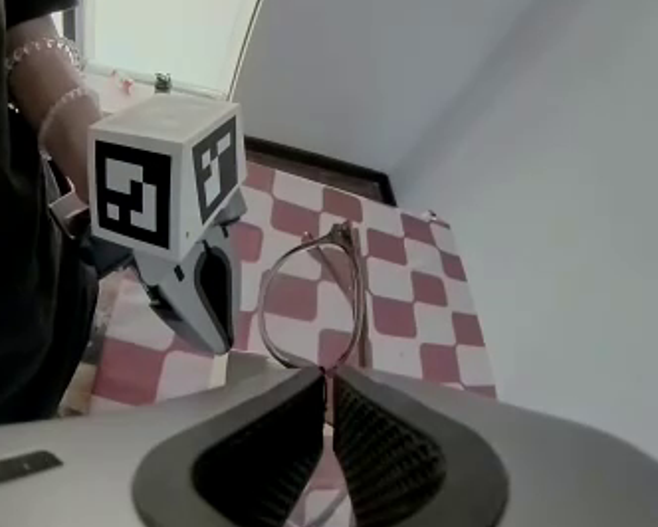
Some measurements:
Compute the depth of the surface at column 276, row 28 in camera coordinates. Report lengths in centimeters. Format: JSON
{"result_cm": 95.8}
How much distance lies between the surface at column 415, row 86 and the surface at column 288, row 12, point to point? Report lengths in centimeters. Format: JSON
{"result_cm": 69.2}
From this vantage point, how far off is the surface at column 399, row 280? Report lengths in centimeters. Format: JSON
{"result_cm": 52.6}
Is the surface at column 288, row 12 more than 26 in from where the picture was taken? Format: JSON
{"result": true}
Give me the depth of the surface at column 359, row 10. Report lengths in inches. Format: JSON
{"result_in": 36.1}
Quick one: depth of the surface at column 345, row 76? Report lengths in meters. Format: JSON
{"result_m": 1.188}
